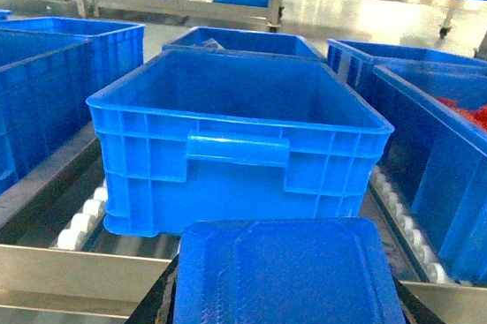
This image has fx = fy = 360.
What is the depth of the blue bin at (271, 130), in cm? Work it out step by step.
Real span ~ 30.5 cm
Endpoints: (102, 149), (383, 119)
Span in the image = sqrt((383 - 102)**2 + (149 - 119)**2) = 283 px
Depth = focal length * real span / span in the image = 360 * 30.5 / 283 = 38.8 cm
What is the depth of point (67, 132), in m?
0.66
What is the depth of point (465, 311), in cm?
40.4
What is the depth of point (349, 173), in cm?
38.0
